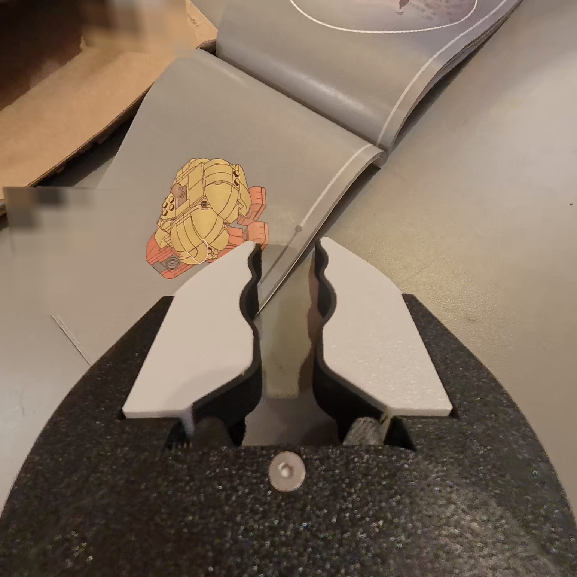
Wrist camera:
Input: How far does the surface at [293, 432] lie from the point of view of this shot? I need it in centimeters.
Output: 14.0cm
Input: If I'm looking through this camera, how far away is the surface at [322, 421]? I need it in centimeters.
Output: 13.8cm
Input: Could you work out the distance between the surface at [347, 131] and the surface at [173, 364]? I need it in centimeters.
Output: 13.2cm
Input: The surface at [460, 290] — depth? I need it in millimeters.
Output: 136mm
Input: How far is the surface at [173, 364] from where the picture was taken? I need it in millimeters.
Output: 74mm
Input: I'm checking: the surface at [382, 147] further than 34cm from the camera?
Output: No
